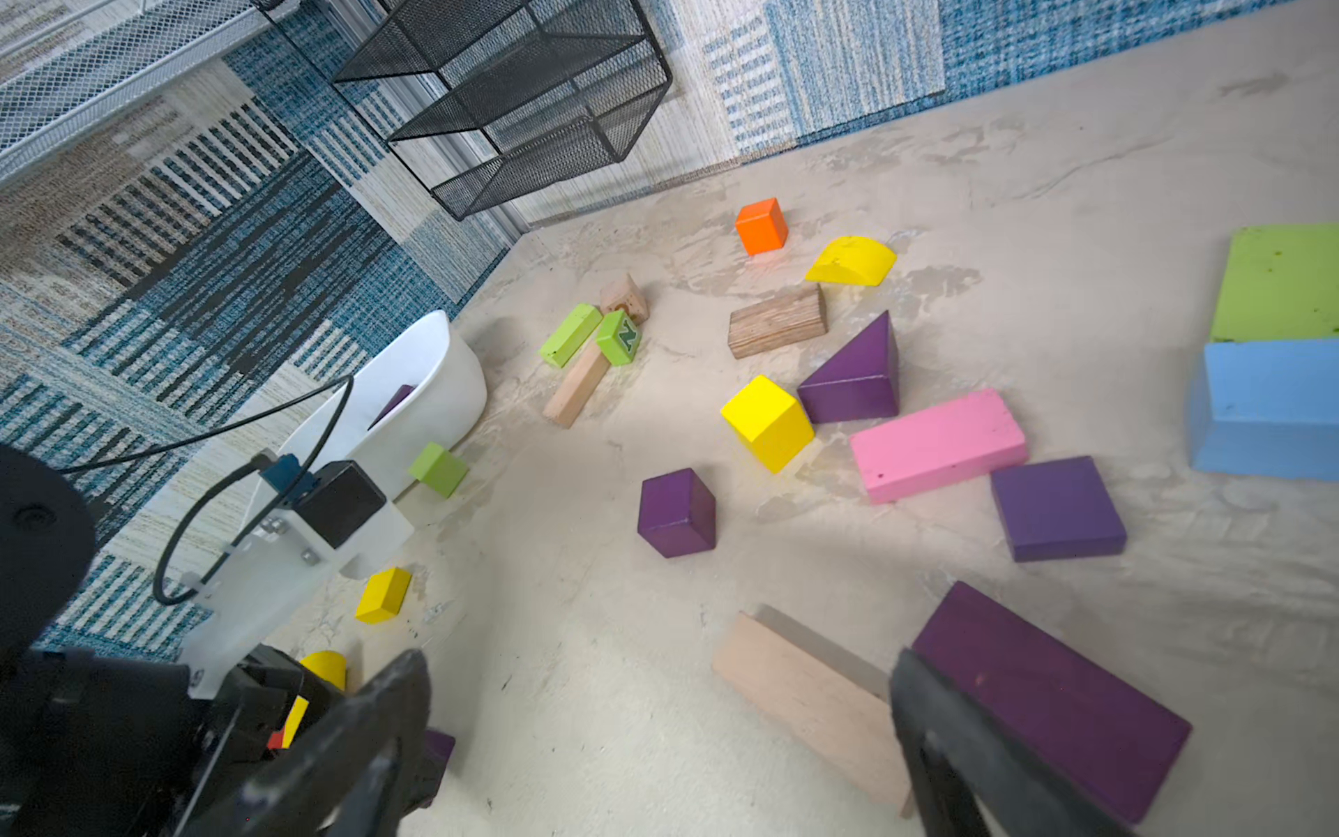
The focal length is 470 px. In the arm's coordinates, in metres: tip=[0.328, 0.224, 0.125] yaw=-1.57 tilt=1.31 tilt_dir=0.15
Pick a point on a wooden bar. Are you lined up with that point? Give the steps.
Wooden bar: at (805, 697)
Going straight down, the gripper lands at: (825, 789)
Gap right in the image ≈ 0.003 m
Gap up in the image ≈ 0.023 m
Image right, in the arm's axes = (cos(yaw), sin(yaw)) = (cos(-1.57), sin(-1.57)) = (0.001, -1.000)
Image up, in the arm's axes = (-sin(yaw), cos(yaw)) = (1.000, 0.001)
Move = gap right × image right + gap up × image up = 0.003 × (0.001, -1.000) + 0.023 × (1.000, 0.001) = (0.023, -0.003) m
New position = tip + move = (0.328, 0.224) + (0.023, -0.003) = (0.351, 0.221) m
Length of the move = √(0.023² + (-0.003)²) = 0.023 m
Lined up (within 0.02 m)? 0.023 ≥ 0.02, so no
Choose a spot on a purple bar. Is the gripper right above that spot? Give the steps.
Purple bar: at (1049, 697)
Going straight down, the gripper lands at: (825, 789)
Gap right in the image ≈ 0.074 m
Gap up in the image ≈ 0.013 m
Image right, in the arm's axes = (cos(yaw), sin(yaw)) = (cos(-1.57), sin(-1.57)) = (0.001, -1.000)
Image up, in the arm's axes = (-sin(yaw), cos(yaw)) = (1.000, 0.001)
Move = gap right × image right + gap up × image up = 0.074 × (0.001, -1.000) + 0.013 × (1.000, 0.001) = (0.013, -0.074) m
New position = tip + move = (0.328, 0.224) + (0.013, -0.074) = (0.341, 0.150) m
Length of the move = √(0.013² + (-0.074)²) = 0.075 m
Lined up (within 0.02 m)? 0.075 ≥ 0.02, so no
